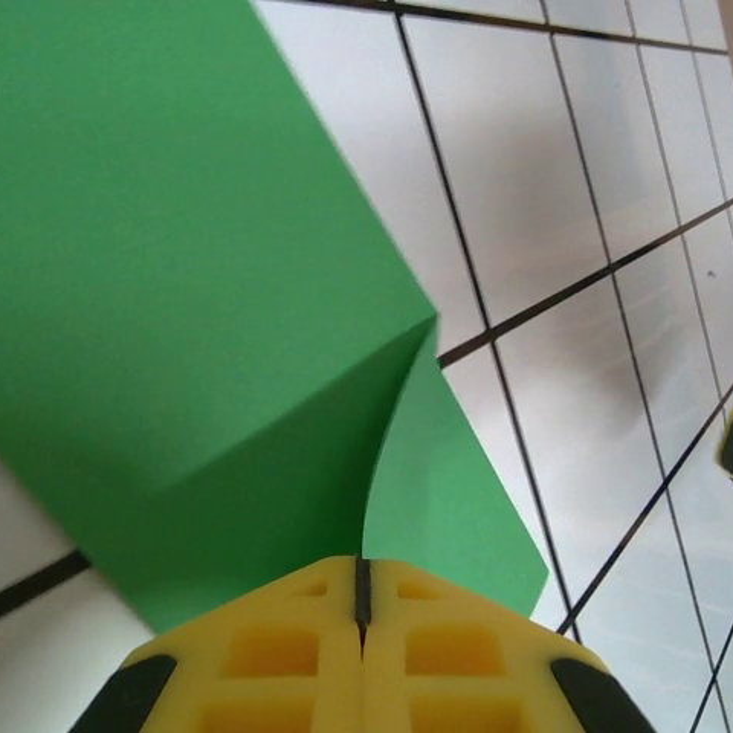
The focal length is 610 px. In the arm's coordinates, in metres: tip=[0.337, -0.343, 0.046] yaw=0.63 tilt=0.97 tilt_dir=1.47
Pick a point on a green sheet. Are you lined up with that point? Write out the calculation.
Green sheet: at (135, 263)
Spot straight below the gripper: (236, 568)
Gap right in the image ≈ -0.025 m
Gap up in the image ≈ 0.057 m
Image right, in the arm's axes = (cos(yaw), sin(yaw)) = (cos(0.63), sin(0.63)) = (0.808, 0.589)
Image up, in the arm's axes = (-sin(yaw), cos(yaw)) = (-0.589, 0.808)
Move = gap right * image right + gap up * image up = -0.025 * (0.808, 0.589) + 0.057 * (-0.589, 0.808) = (-0.054, 0.031) m
Goal = tip + move = (0.337, -0.343) + (-0.054, 0.031) = (0.283, -0.312) m
Distance to move = sqrt((-0.054)^2 + 0.031^2) = 0.062 m
Lined up (within 0.02 m)? 0.062 >= 0.02, so no
